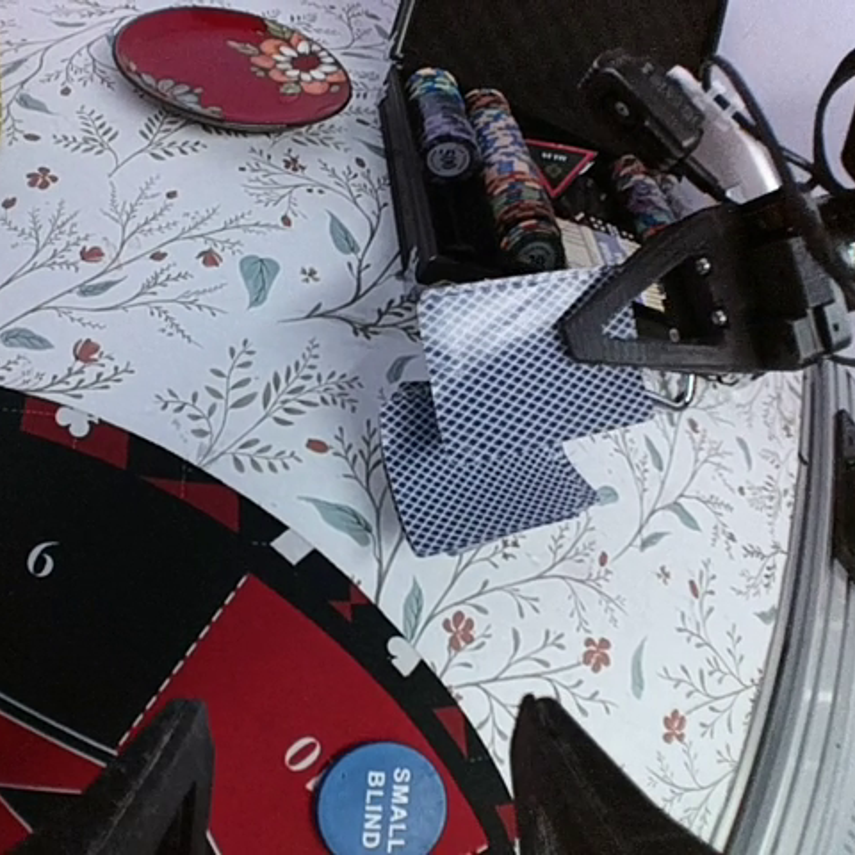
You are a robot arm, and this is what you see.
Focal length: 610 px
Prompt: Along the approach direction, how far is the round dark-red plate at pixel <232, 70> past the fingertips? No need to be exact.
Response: approx. 35 centimetres

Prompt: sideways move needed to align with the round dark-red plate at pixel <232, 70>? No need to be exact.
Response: 9 centimetres to the left

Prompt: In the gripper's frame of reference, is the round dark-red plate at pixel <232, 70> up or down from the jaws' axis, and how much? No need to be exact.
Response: 14 centimetres up

